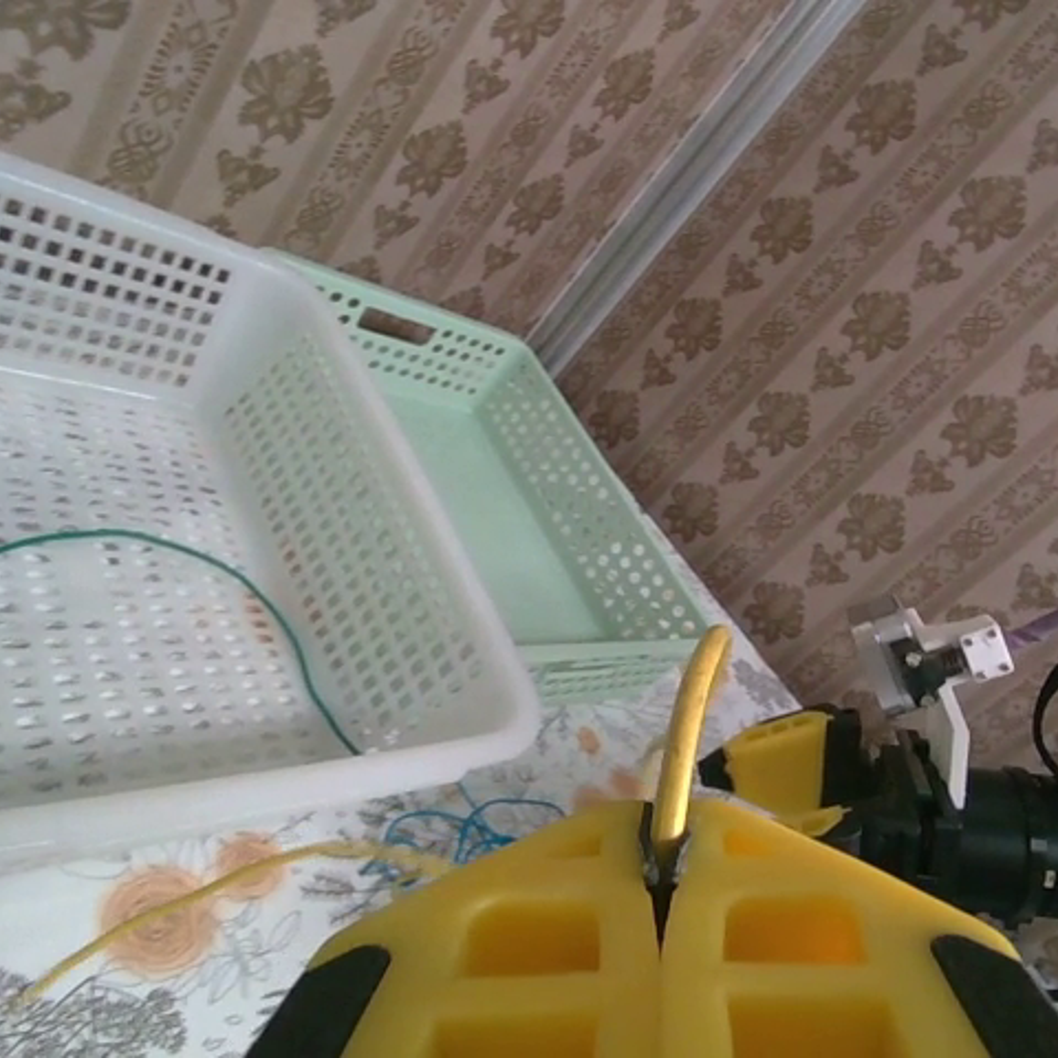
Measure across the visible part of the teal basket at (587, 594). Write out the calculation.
Physical span ~ 34.6 cm
Opposite edges: (411, 298), (643, 688)
Span in pixels = sqrt((643 - 411)**2 + (688 - 298)**2) = 454 px
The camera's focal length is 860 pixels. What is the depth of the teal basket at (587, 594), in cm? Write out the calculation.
Depth = focal length * physical span / span in pixels = 860 * 34.6 / 454 = 65.5 cm
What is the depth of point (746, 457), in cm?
89.7
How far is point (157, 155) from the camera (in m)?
0.544
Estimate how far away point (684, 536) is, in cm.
93.9
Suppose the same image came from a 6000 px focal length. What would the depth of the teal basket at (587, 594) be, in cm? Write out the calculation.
Depth = focal length * physical span / span in pixels = 6000 * 34.6 / 454 = 457.3 cm
